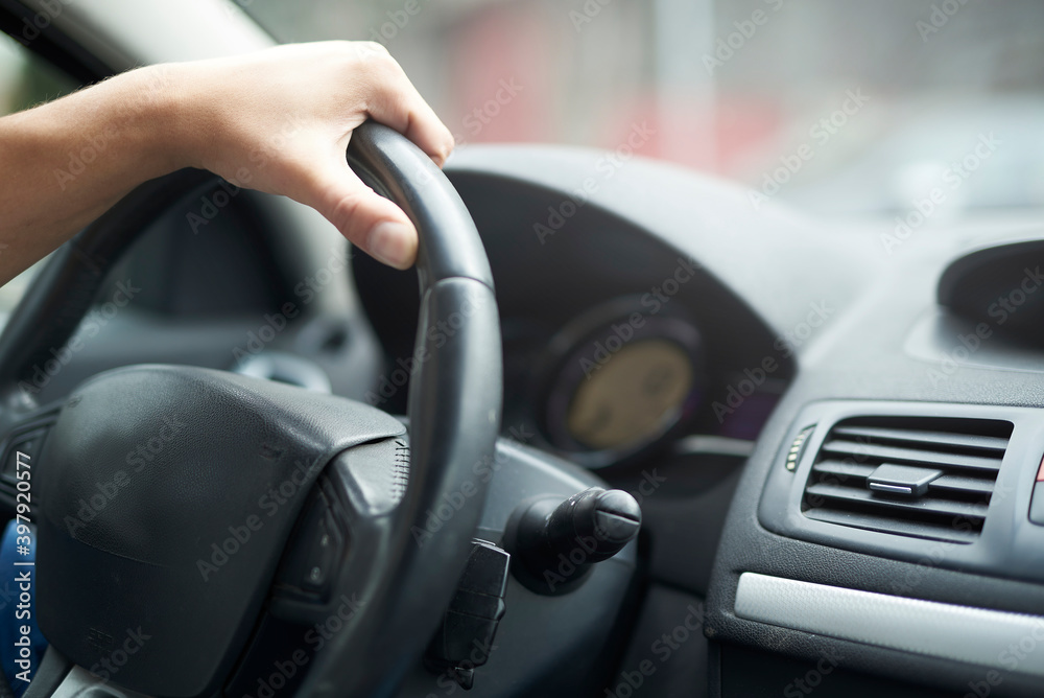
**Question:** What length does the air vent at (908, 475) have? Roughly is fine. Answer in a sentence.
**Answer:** The estimate for the length of the air vent at (908, 475) is 4 in.

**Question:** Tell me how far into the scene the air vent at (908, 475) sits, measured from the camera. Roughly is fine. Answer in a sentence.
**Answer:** The air vent at (908, 475) lies at roughly 23 in from the camera.

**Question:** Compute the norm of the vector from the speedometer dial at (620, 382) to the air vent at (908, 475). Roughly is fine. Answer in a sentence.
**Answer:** Measured point to point, the speedometer dial at (620, 382) and the air vent at (908, 475) are 13 in apart.

